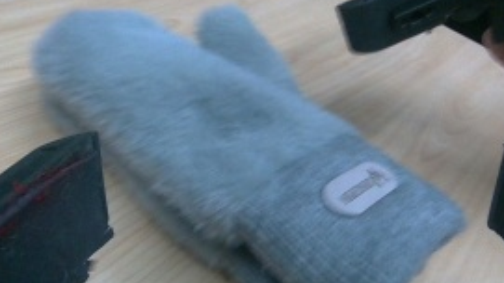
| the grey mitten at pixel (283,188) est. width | 0.077 m |
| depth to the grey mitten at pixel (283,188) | 0.160 m |
